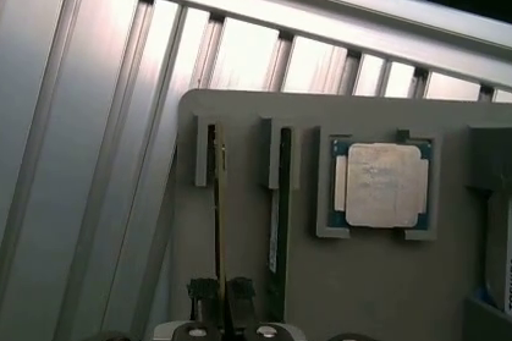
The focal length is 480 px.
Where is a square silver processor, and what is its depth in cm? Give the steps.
Location: (381, 176)
Edge pixels: (335, 185), (427, 185)
Size in pixels = 427 - 335 = 92 px
Actual size ≈ 4.9 cm
Depth = focal length · actual size / size in pixels = 480 · 4.9 / 92 = 25.6 cm
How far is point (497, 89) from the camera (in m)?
0.272
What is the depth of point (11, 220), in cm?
26.1
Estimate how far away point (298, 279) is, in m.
0.259
